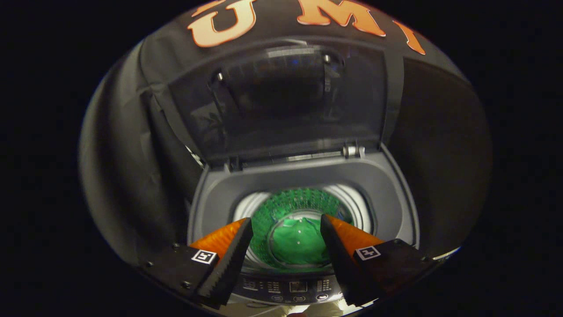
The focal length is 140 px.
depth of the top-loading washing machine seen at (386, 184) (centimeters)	22
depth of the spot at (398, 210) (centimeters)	19
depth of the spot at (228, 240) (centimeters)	10
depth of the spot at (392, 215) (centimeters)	20
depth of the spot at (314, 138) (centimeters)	27
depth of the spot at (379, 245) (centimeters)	7
